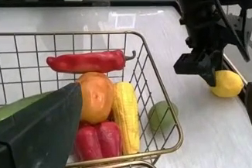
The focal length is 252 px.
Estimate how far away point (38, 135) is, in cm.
7.0
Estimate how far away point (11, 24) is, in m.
0.586
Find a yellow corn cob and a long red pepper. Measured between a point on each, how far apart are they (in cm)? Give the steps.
Yellow corn cob: at (126, 115), depth: about 37.2 cm
Long red pepper: at (85, 60), depth: about 38.4 cm
Difference across the image: about 10.2 cm
Depth difference = 38.4 - 37.2 = 1.2 cm
Straight-line distance = sqrt(difference across the image^2 + depth difference^2) = sqrt(10.2^2 + 1.2^2) = 10.3 cm
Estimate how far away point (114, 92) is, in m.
0.376
